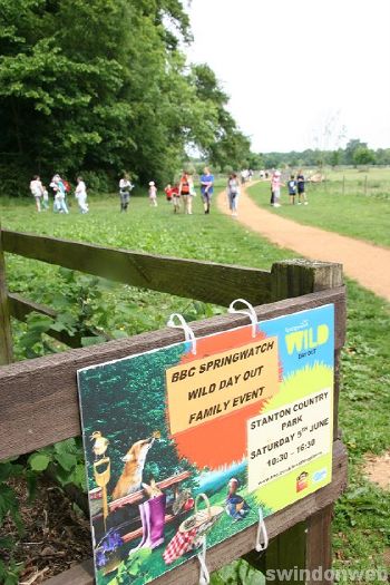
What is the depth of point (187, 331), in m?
1.49
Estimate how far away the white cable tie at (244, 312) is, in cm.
164.6
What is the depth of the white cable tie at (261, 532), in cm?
180.3
